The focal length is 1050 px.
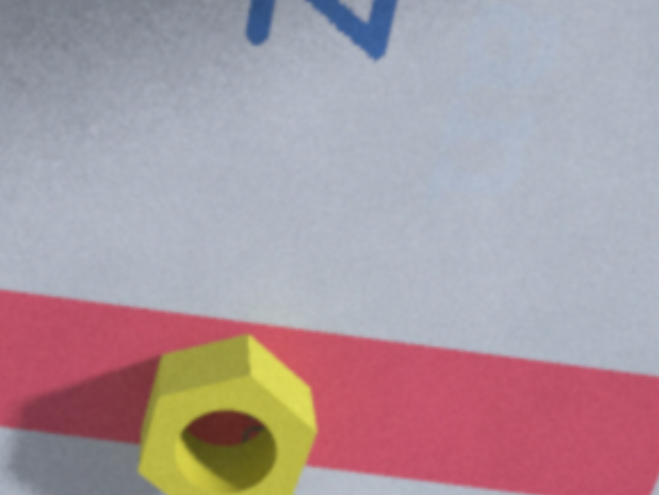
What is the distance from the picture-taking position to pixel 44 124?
0.510 ft

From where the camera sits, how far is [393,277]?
172mm

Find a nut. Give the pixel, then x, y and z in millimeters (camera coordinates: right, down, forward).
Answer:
[233,466], at (-16, 37, 176)

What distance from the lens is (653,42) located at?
161 millimetres

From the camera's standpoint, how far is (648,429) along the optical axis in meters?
0.188

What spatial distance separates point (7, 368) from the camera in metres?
0.171

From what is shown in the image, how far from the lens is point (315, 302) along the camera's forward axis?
6.78 inches

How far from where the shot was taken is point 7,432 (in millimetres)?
176
